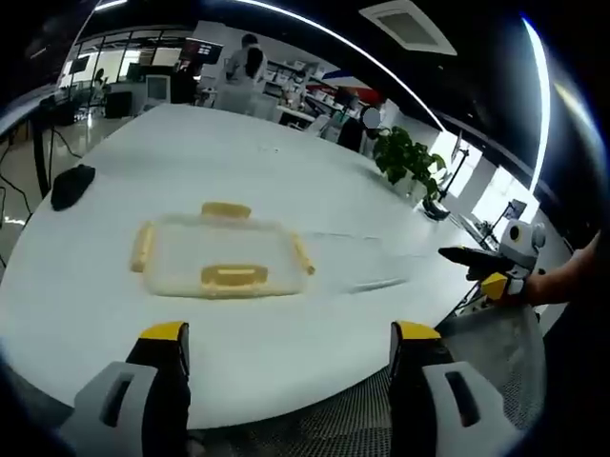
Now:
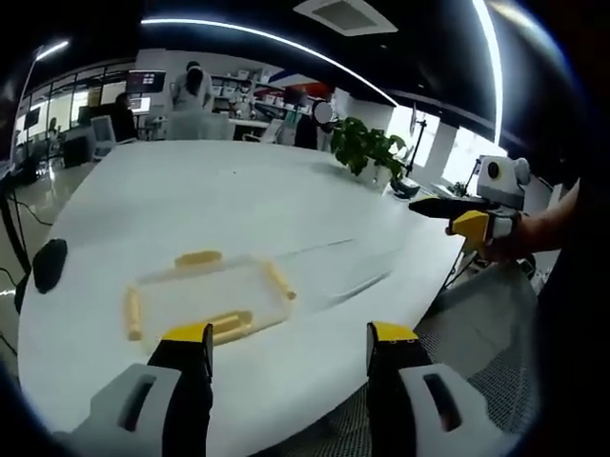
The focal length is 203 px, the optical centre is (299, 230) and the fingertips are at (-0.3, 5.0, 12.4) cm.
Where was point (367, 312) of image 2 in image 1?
[382, 311]
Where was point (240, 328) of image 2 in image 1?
[252, 286]
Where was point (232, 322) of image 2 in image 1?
[246, 276]
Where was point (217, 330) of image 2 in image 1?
[228, 283]
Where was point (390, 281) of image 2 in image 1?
[407, 288]
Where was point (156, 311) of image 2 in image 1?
[169, 248]
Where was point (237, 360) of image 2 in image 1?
[245, 318]
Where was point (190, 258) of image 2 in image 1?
[218, 207]
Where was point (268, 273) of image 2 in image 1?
[292, 244]
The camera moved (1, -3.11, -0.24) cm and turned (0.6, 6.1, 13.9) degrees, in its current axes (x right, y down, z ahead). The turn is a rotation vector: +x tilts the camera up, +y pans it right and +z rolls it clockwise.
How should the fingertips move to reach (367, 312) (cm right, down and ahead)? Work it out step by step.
In image 1: (382, 311)
Lens distortion: too large to triangulate
Estimated depth ≈ 24.9 cm
Right of the camera ≈ 9.3 cm
Down from the camera ≈ 11.2 cm
From the fingertips = (right, down, depth) - fingertips = (9.3, 11.2, 24.9) - (-0.3, 5.0, 12.4) = (9.6, 6.2, 12.5) cm
Would closing now pinch that exact spot? no
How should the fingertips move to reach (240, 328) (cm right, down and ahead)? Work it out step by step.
In image 1: (252, 286)
Lens distortion: too large to triangulate
Estimated depth ≈ 17.5 cm
Right of the camera ≈ -5.7 cm
Down from the camera ≈ 9.6 cm
From the fingertips = (right, down, depth) - fingertips = (-5.7, 9.6, 17.5) - (-0.3, 5.0, 12.4) = (-5.4, 4.6, 5.1) cm
Would closing now pinch that exact spot? no
